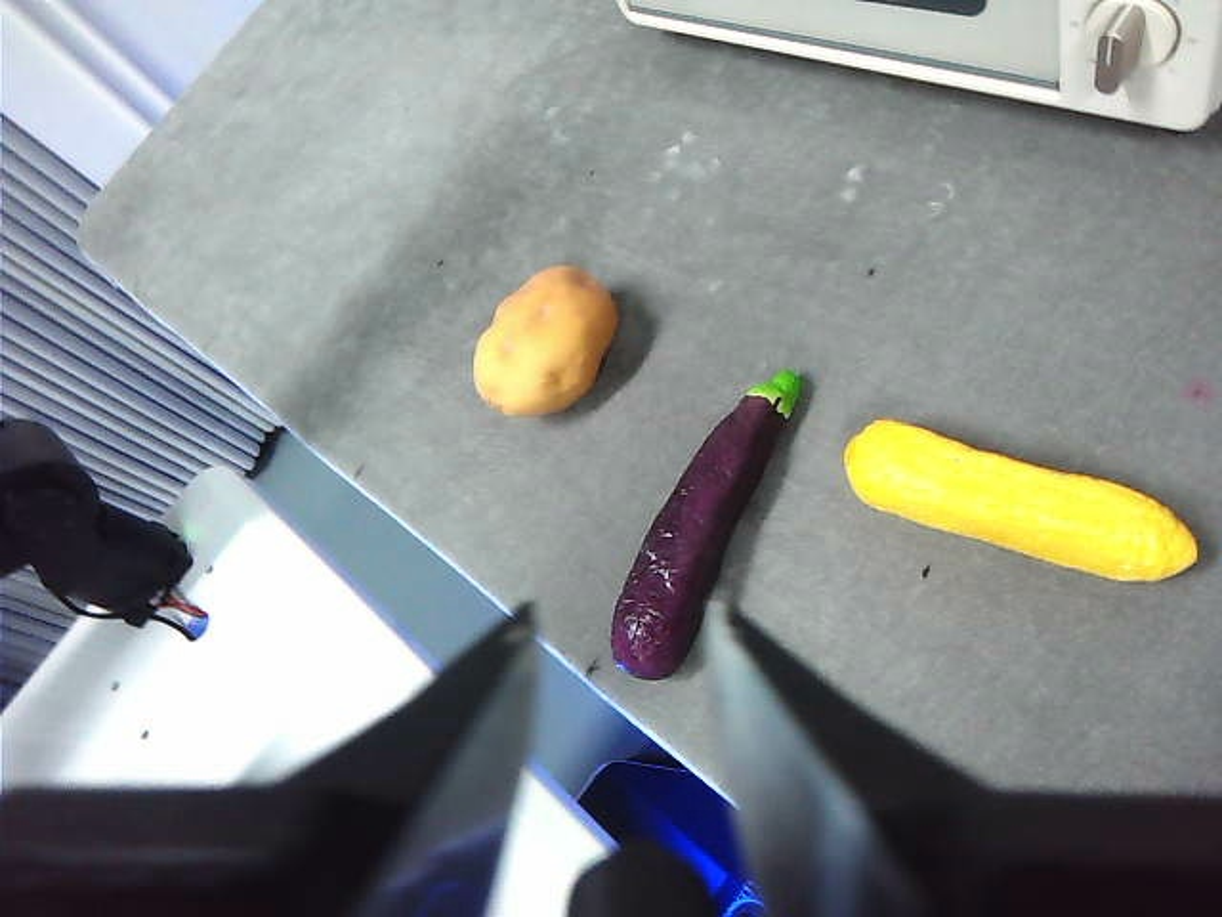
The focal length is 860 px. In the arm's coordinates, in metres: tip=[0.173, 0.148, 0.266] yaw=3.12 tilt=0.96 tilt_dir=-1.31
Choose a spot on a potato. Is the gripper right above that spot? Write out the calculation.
Potato: at (541, 352)
Where the gripper would land: (858, 838)
Error right in the image ≈ -0.130 m
Error up in the image ≈ 0.238 m
Image right, in the arm's axes = (cos(yaw), sin(yaw)) = (cos(3.12), sin(3.12)) = (-1.000, 0.022)
Image up, in the arm's axes = (-sin(yaw), cos(yaw)) = (-0.022, -1.000)
Move = error right × image right + error up × image up = -0.130 × (-1.000, 0.022) + 0.238 × (-0.022, -1.000) = (0.125, -0.241) m
Goal = tip + move = (0.173, 0.148) + (0.125, -0.241) = (0.298, -0.093) m
Distance to move = √(0.125² + (-0.241)²) = 0.271 m
Lined up (within 0.02 m)? 0.271 ≥ 0.02, so no
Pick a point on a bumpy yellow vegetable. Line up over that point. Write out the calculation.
Bumpy yellow vegetable: at (1096, 526)
Where the gripper would land: (858, 838)
Error right in the image ≈ 0.105 m
Error up in the image ≈ 0.098 m
Image right, in the arm's axes = (cos(yaw), sin(yaw)) = (cos(3.12), sin(3.12)) = (-1.000, 0.022)
Image up, in the arm's axes = (-sin(yaw), cos(yaw)) = (-0.022, -1.000)
Move = error right × image right + error up × image up = 0.105 × (-1.000, 0.022) + 0.098 × (-0.022, -1.000) = (-0.107, -0.096) m
Goal = tip + move = (0.173, 0.148) + (-0.107, -0.096) = (0.066, 0.052) m
Distance to move = √((-0.107)² + (-0.096)²) = 0.144 m
Lined up before moving (within 0.02 m)? 0.144 ≥ 0.02, so no
